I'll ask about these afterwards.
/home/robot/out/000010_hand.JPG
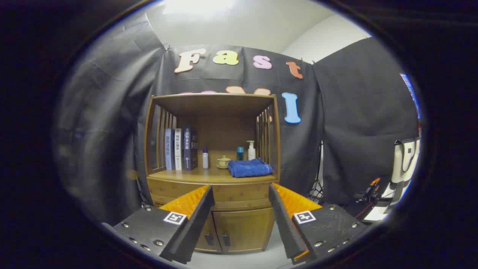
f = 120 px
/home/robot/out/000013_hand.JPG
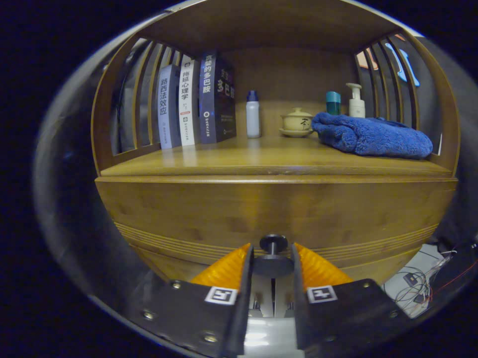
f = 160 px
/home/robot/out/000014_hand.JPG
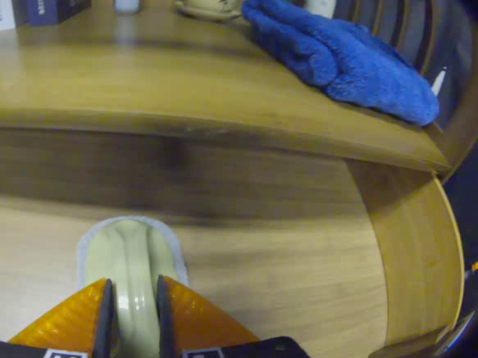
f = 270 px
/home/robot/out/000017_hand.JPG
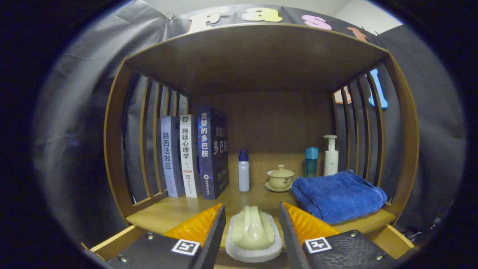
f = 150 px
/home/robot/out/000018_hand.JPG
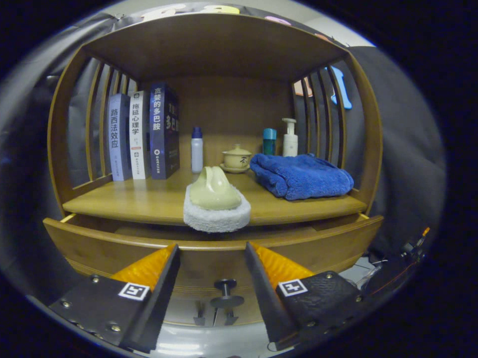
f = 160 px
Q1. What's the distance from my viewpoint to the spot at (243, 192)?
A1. roughly 288 mm

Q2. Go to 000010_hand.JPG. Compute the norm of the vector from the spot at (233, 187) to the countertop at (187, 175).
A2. roughly 224 mm

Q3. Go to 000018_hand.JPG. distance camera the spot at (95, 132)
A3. roughly 251 mm

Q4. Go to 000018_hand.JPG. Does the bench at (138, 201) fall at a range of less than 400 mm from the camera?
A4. yes

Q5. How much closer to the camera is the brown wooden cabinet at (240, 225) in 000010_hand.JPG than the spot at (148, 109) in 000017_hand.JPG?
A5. 206 mm

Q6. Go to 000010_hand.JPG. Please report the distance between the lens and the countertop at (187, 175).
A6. roughly 488 mm

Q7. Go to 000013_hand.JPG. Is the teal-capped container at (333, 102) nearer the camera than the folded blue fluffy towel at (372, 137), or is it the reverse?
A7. the folded blue fluffy towel

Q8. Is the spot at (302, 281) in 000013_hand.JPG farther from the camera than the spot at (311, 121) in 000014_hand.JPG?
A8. no

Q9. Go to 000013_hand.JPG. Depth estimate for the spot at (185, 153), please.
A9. roughly 245 mm

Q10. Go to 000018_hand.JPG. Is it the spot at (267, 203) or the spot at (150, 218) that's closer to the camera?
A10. the spot at (150, 218)

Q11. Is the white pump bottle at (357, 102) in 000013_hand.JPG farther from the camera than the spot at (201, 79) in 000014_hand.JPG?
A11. yes

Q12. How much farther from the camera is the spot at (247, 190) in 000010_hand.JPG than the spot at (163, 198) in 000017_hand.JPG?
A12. 88 mm

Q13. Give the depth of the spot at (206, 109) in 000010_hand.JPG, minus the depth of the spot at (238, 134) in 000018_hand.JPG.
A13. 159 mm

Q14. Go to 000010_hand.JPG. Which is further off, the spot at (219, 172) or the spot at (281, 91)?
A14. the spot at (281, 91)

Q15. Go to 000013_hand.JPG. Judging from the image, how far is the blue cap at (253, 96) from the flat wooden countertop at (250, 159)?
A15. roughly 284 mm

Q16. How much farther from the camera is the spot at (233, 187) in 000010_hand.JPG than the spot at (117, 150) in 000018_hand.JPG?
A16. 117 mm

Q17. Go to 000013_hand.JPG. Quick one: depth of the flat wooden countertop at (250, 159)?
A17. roughly 160 mm

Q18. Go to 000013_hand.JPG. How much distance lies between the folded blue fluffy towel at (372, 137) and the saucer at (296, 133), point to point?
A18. roughly 215 mm

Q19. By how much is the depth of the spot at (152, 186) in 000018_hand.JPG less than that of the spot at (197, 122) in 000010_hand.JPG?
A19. 520 mm

